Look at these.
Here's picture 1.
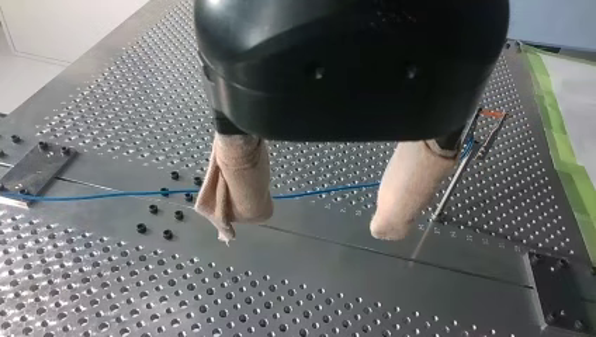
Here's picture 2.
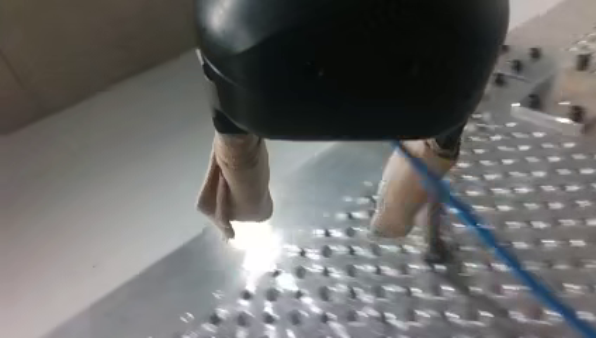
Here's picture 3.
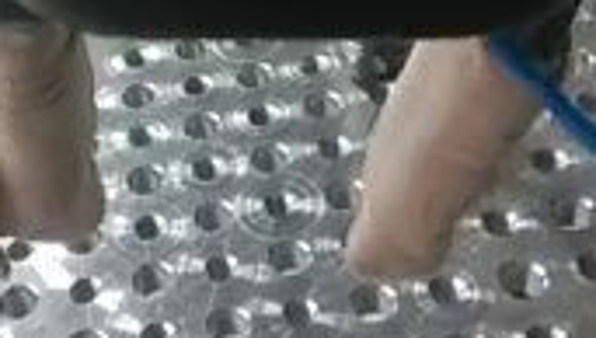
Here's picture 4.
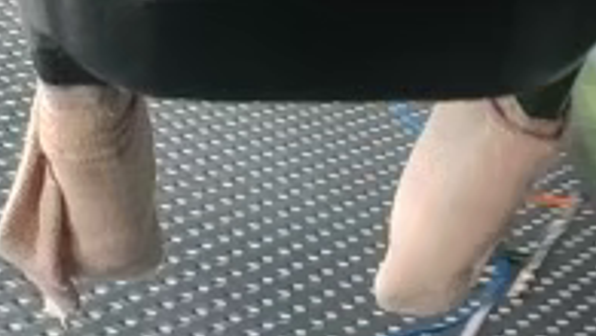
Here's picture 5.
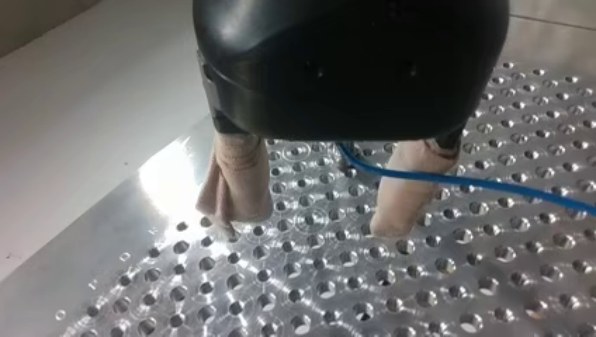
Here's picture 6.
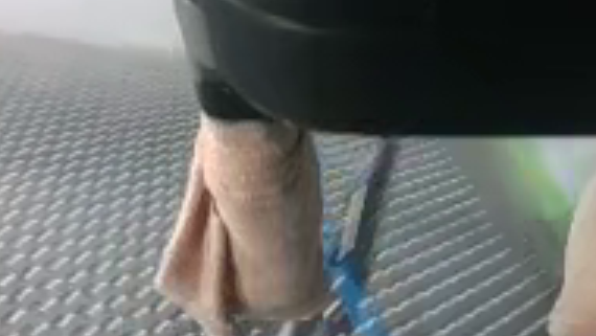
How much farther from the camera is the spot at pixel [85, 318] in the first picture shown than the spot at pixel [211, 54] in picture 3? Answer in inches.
5.3 inches.
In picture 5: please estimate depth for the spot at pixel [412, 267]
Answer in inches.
8.0 inches.
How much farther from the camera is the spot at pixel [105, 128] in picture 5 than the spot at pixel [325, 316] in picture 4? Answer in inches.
36.4 inches.
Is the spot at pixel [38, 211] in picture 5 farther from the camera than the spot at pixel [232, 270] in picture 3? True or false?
True.
